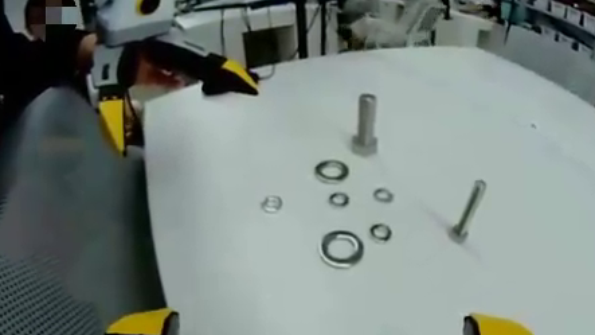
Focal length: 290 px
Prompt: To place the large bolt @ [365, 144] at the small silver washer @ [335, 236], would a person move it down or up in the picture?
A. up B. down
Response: B

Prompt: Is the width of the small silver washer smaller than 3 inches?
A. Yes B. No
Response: A

